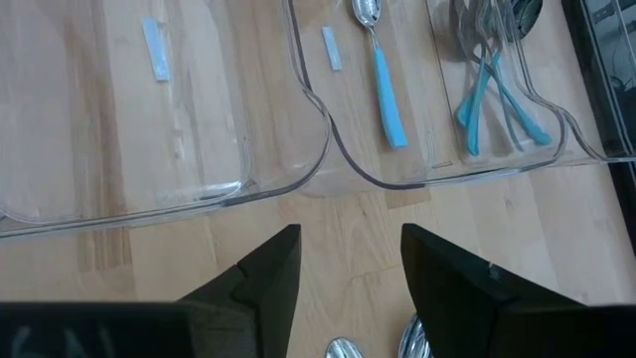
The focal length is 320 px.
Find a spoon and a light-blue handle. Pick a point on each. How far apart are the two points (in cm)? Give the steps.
Spoon: at (368, 19), depth ≈ 29.0 cm
Light-blue handle: at (392, 122), depth ≈ 27.9 cm
Offset in the image plane ≈ 9.8 cm
Depth offset = 29.0 - 27.9 = 1.1 cm
Total distance = sqrt(offset in the image plane^2 + depth offset^2) = sqrt(9.8^2 + 1.1^2) = 9.9 cm
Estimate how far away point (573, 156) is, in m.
0.381
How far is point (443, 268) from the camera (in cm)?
7.6
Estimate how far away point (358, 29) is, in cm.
28.5
